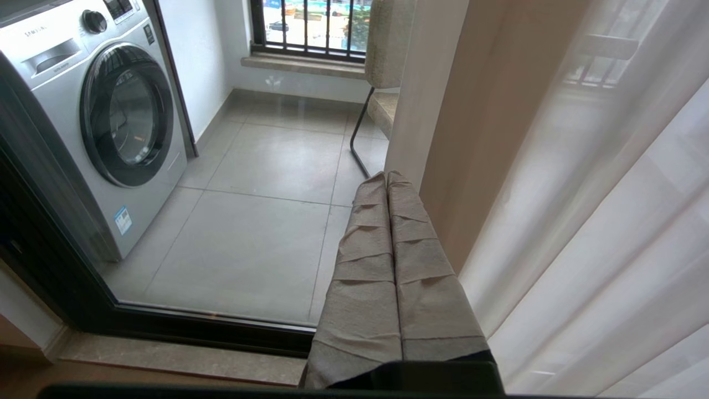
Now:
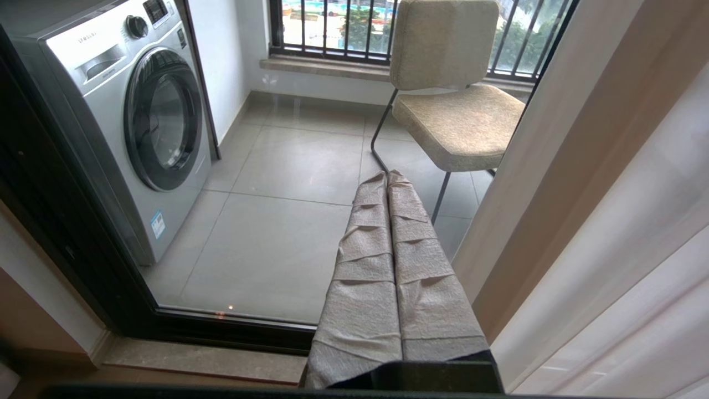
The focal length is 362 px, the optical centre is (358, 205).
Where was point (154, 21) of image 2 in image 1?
[115, 16]
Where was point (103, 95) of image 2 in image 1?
[55, 89]
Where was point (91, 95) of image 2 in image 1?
[40, 89]
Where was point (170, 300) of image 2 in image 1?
[134, 296]
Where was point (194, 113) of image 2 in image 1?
[163, 110]
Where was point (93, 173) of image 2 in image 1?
[45, 168]
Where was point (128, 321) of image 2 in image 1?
[87, 317]
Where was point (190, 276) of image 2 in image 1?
[157, 272]
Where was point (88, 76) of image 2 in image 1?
[38, 70]
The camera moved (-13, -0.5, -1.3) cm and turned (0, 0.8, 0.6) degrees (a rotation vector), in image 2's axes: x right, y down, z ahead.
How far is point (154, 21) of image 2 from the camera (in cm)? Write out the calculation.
In image 1: (115, 16)
Lens distortion: small
With the camera's turn undone = (115, 16) rotated by (0, -0.8, -0.6) degrees = (106, 17)
Disparity in x = 106 - 154 = -48 px
Pixels from centre = 106 - 358 = -252 px
Depth = (focal length · move right - pixels from centre · move ahead) / disparity = (362 · (-13) - (-252) · (-1.3)) / (-48) = (-4706 - 327.6) / (-48) = -5033.6 / (-48) = 104.9 cm
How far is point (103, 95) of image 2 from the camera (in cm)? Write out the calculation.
In image 1: (55, 89)
Lens distortion: small
With the camera's turn undone = (55, 89) rotated by (0, -0.8, -0.6) degrees = (45, 91)
Disparity in x = 45 - 103 = -58 px
Pixels from centre = 45 - 358 = -313 px
Depth = (focal length · move right - pixels from centre · move ahead) / disparity = (362 · (-13) - (-313) · (-1.3)) / (-58) = (-4706 - 406.9) / (-58) = -5112.9 / (-58) = 88.2 cm
